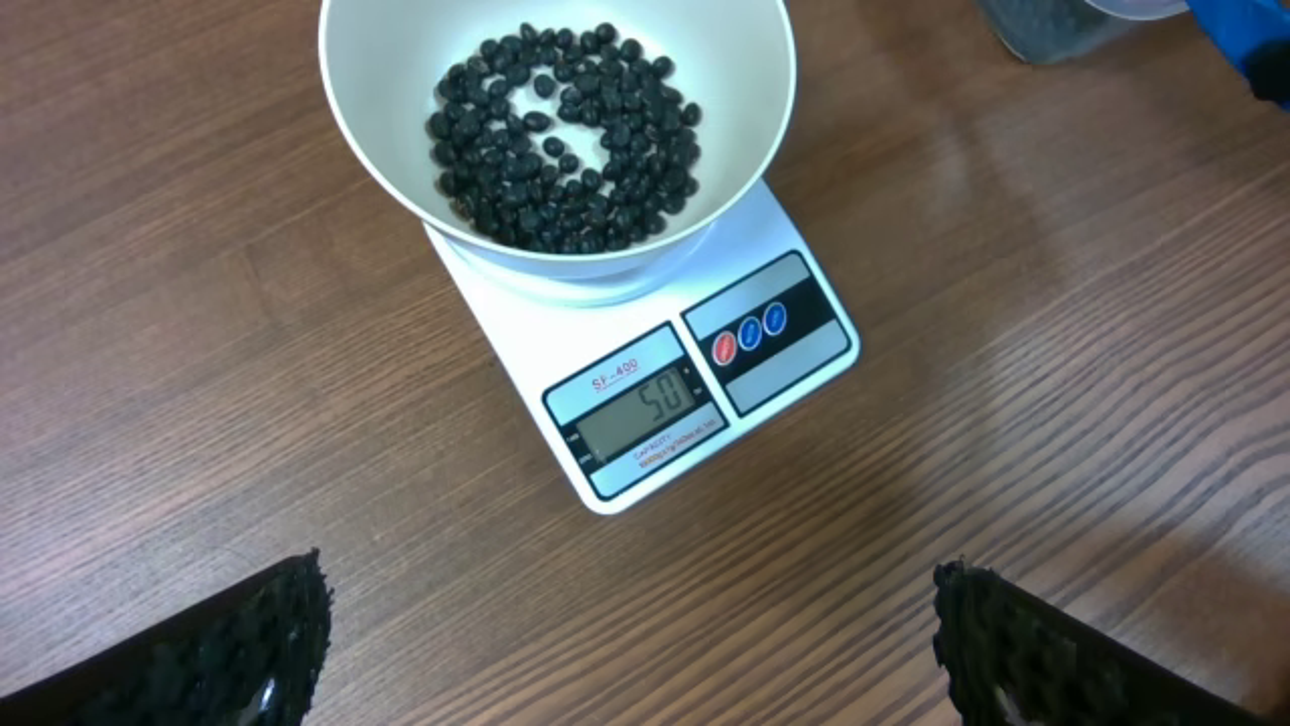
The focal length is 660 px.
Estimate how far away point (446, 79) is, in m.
0.283
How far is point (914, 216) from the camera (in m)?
0.352
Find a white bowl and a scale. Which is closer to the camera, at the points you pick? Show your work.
White bowl: pixel (392, 41), depth ≈ 25.5 cm
Scale: pixel (656, 355), depth ≈ 29.5 cm
Depths: 25.5 < 29.5
Closer: white bowl
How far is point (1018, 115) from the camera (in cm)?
37.5
